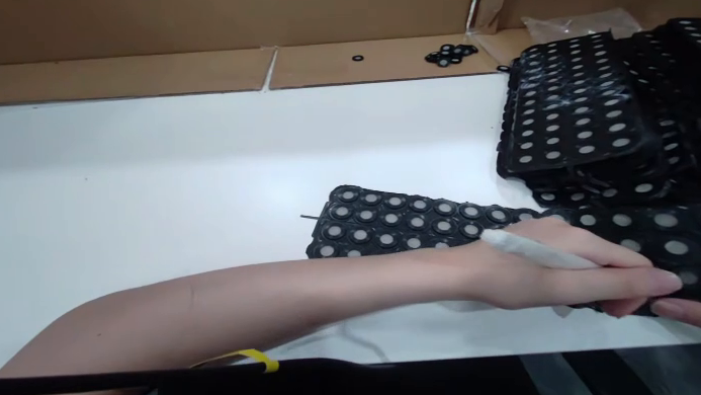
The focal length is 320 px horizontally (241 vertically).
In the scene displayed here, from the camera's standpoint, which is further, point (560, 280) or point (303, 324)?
point (303, 324)

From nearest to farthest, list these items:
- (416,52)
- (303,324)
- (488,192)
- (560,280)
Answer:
(560,280), (303,324), (488,192), (416,52)

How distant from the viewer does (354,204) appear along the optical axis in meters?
0.303

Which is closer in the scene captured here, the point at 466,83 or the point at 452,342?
the point at 452,342

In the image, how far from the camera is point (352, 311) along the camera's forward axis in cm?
20.9

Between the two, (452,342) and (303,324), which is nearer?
(303,324)

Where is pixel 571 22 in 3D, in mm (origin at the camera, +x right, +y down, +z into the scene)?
(362, -372, 439)

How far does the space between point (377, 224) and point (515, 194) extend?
13.5 centimetres

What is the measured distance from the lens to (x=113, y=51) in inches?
18.55

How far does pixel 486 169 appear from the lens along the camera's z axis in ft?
1.043

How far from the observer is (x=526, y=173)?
29.0 centimetres

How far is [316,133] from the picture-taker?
0.351 m

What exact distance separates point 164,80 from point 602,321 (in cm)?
61.2

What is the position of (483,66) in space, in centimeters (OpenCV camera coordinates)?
(19.8, -25.5, 42.3)

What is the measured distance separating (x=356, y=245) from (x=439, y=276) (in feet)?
0.308

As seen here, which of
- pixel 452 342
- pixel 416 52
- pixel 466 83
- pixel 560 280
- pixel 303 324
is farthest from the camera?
pixel 416 52

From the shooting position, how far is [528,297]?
0.193 m

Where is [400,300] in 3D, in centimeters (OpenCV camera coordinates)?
(2.9, 7.6, 20.5)

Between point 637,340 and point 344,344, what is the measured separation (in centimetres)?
18.6

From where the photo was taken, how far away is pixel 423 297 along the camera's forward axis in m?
0.203

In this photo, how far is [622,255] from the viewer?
0.194 meters

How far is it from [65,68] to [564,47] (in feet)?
2.422

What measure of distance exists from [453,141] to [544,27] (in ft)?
1.245
